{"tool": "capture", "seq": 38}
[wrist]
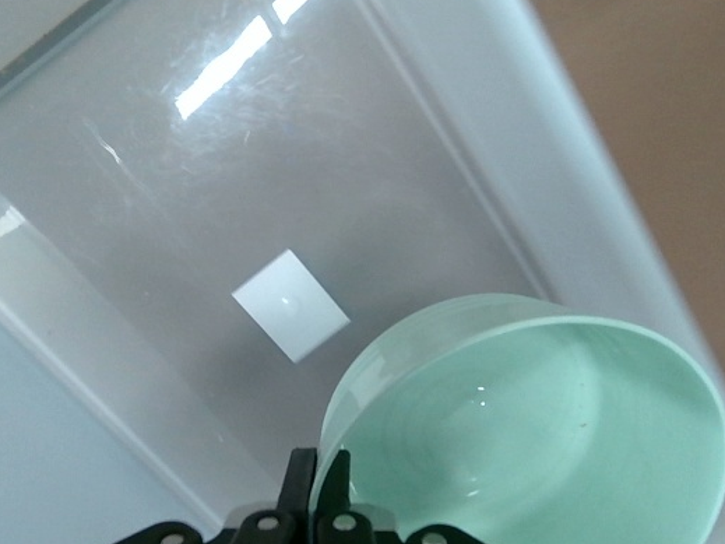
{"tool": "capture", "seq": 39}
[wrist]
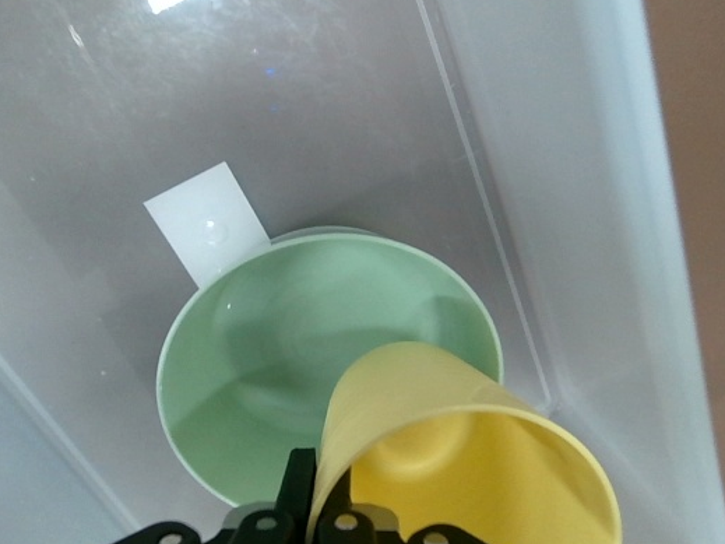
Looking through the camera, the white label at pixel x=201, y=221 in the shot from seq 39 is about 20.8 centimetres away.
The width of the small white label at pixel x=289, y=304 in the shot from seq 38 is 4.7 centimetres.
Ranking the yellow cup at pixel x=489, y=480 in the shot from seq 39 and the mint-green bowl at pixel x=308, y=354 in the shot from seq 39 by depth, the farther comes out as the mint-green bowl.
